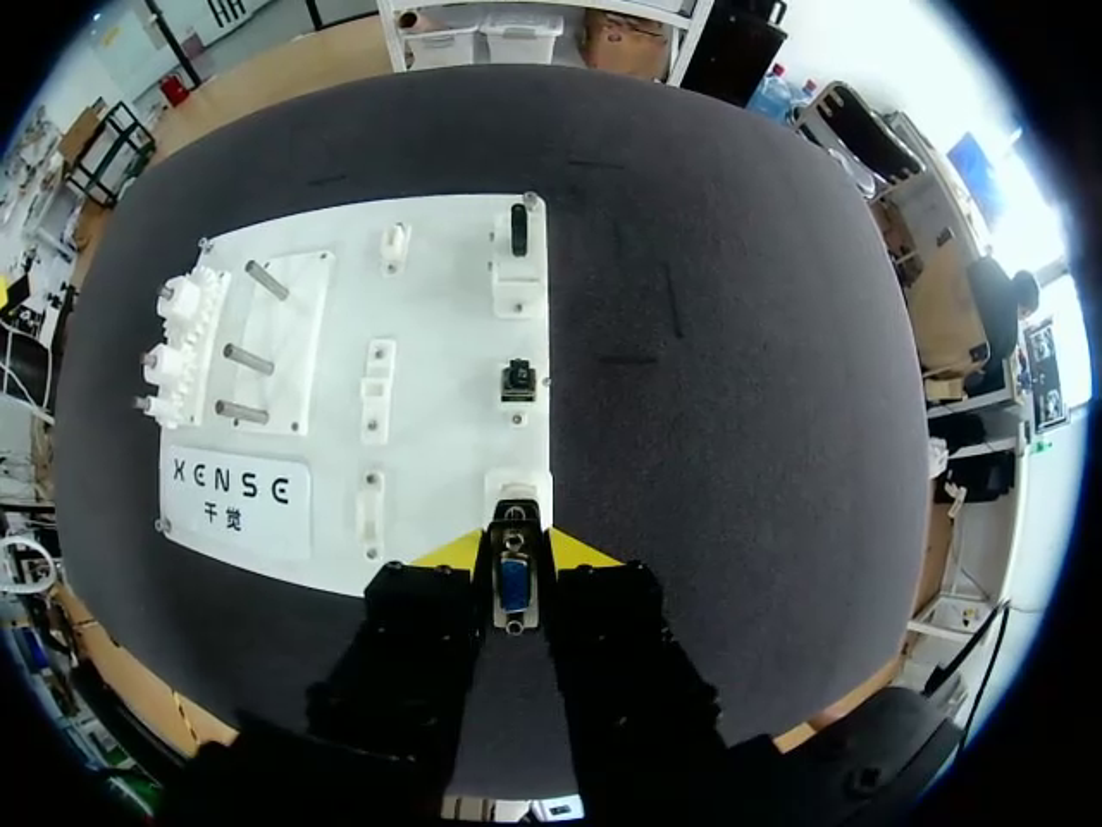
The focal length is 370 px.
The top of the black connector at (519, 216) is 6.0 cm above the table.
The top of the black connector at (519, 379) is 3.1 cm above the table.
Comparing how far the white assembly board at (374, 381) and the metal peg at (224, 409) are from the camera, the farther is the white assembly board.
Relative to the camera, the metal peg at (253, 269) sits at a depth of 15.1 cm.
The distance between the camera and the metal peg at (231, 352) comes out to 14.0 cm.
